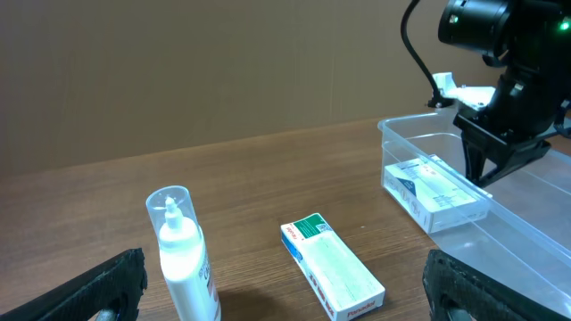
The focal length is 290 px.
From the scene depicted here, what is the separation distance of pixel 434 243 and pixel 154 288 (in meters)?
0.316

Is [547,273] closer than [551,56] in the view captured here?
Yes

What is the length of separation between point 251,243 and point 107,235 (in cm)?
20.1

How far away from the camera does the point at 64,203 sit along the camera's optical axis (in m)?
0.464

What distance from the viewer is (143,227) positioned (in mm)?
396

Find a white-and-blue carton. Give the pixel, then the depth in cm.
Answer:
(432, 193), 33.4 cm

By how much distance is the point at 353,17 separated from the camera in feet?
1.881

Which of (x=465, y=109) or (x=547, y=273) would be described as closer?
(x=547, y=273)

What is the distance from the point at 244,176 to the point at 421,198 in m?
0.279

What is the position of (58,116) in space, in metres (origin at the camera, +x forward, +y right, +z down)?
(0.519, -0.411, -0.082)

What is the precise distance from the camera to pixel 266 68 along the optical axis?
575mm

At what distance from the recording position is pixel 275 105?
61.6 centimetres

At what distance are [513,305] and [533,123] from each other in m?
0.278

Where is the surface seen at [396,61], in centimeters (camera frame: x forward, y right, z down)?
(64.2, 24.7, -22.3)

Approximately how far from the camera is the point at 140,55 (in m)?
0.508

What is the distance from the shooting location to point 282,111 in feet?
2.056

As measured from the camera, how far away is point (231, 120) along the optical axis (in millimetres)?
606

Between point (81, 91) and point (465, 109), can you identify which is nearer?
point (465, 109)
